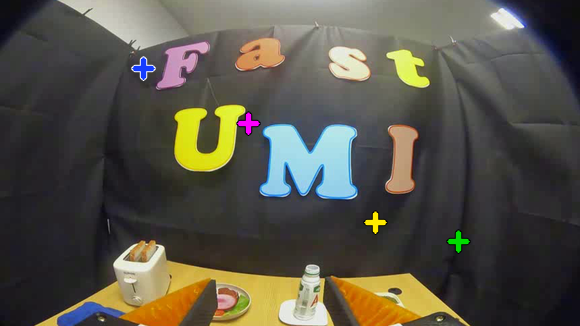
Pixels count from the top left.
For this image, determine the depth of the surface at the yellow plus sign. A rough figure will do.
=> 76 cm.
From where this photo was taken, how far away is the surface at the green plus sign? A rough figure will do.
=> 71 cm.
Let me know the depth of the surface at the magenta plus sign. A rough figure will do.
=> 84 cm.
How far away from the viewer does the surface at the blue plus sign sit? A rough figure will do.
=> 96 cm.
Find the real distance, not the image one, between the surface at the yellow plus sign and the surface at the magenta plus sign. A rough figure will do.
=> 65 cm.
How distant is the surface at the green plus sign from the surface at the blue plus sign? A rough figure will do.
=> 188 cm.
